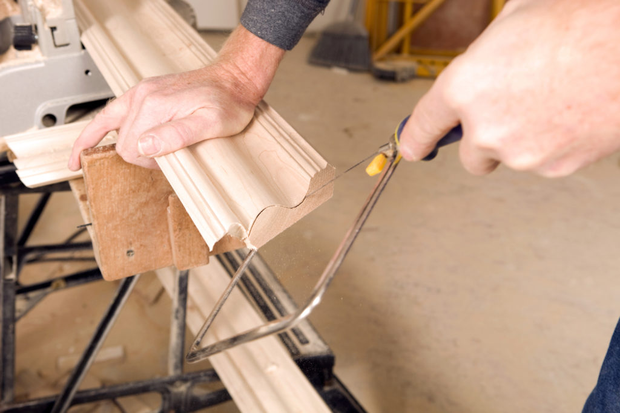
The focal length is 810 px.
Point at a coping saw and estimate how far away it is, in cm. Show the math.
Position in the image: (332, 266)
Edges: (195, 361), (459, 126)
Span in pixels = sqrt((459 - 195)^2 + (361 - 126)^2) = 353 px
Physical span: about 24.4 cm
Depth = focal length * physical span / span in pixels = 810 * 24.4 / 353 = 56.0 cm
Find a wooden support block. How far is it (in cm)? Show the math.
Position in the image: (134, 217)
Edges: (81, 156), (179, 267)
Span in pixels = sqrt((179 - 81)^2 + (267 - 156)^2) = 148 px
Physical span: about 11.6 cm
Depth = focal length * physical span / span in pixels = 810 * 11.6 / 148 = 63.5 cm
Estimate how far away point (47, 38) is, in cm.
73.5
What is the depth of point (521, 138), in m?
0.449
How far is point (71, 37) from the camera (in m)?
0.751
